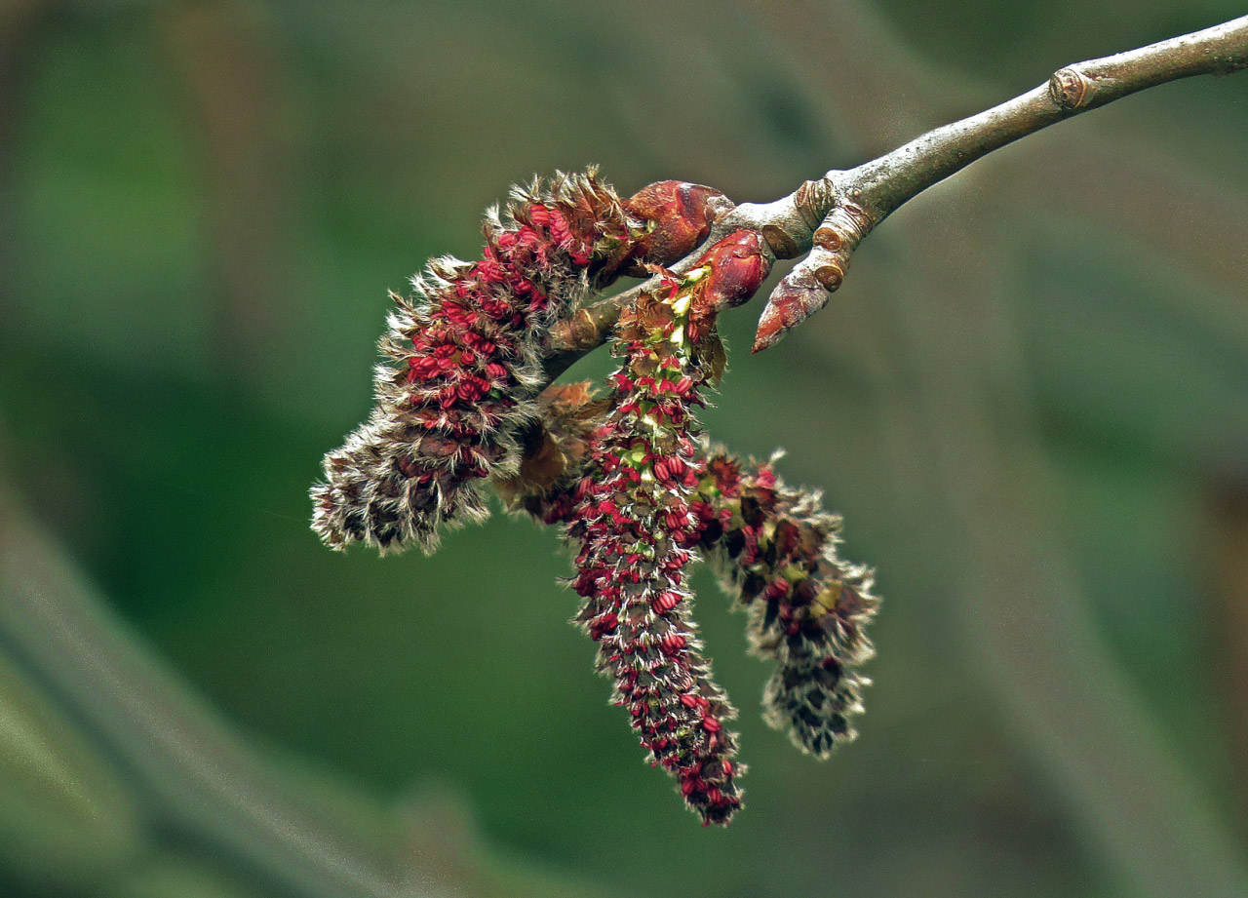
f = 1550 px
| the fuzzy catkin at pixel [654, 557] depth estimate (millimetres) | 153 |
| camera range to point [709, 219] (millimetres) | 164 |
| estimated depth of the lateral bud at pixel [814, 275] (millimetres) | 151 |
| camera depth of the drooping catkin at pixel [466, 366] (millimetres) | 157 |
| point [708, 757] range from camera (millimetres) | 156 |
